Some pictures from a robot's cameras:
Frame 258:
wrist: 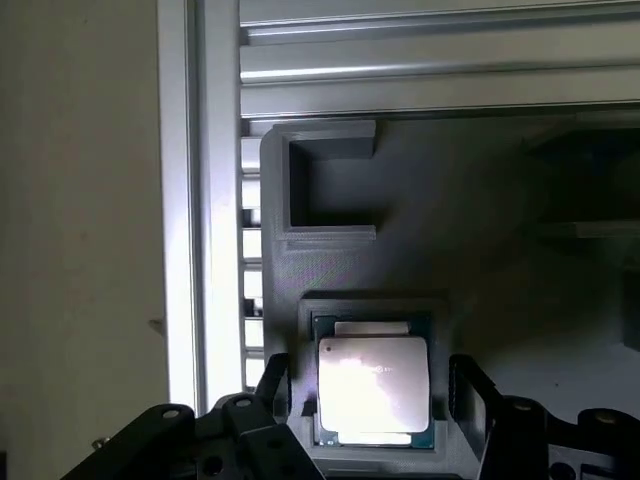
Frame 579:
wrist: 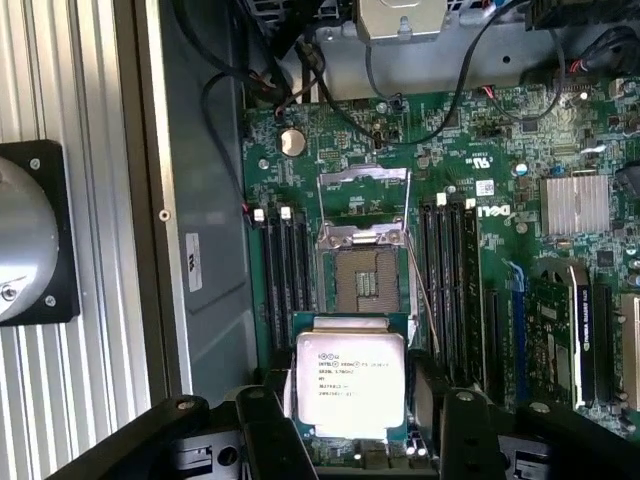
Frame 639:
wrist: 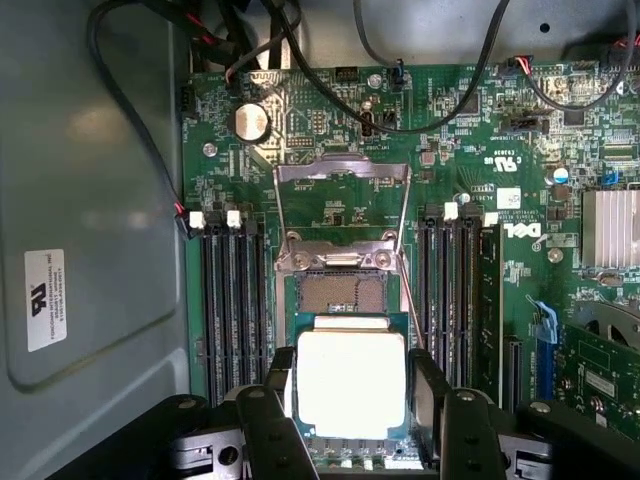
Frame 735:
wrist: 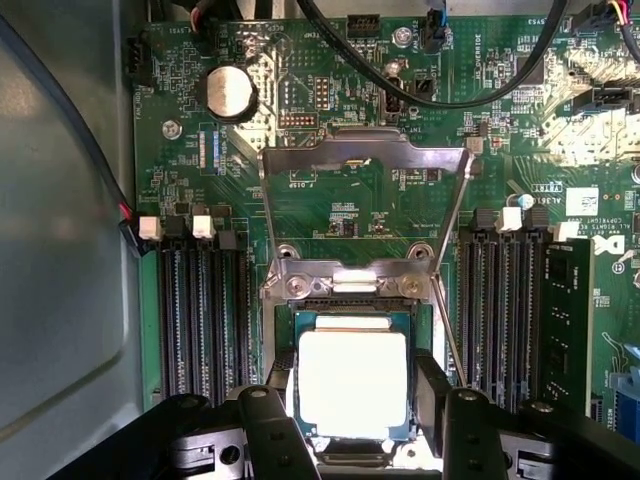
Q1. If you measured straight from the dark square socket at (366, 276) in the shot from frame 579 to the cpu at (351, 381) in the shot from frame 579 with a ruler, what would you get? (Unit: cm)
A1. 17.0 cm or so.

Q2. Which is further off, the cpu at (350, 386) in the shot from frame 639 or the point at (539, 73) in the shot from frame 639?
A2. Looks like the point at (539, 73) in the shot from frame 639.

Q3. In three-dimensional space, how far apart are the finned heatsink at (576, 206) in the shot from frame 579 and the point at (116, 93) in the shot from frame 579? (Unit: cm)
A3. Just about 38.2 cm.

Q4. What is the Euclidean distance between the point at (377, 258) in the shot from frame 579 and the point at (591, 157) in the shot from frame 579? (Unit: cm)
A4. Somewhere around 17.7 cm.

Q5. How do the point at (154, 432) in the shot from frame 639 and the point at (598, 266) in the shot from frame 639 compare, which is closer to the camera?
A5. Pretty sure it's the point at (154, 432) in the shot from frame 639.

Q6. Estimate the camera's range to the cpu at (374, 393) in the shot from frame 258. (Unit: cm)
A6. I'd estimate 14.8 cm.

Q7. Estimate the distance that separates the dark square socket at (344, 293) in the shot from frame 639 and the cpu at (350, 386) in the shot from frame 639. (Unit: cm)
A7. Straight line: 8.6 cm.

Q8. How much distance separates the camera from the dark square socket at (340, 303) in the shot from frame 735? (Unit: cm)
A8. Maybe 16.0 cm.

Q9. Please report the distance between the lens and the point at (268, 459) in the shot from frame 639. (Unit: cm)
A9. Close to 7.5 cm.

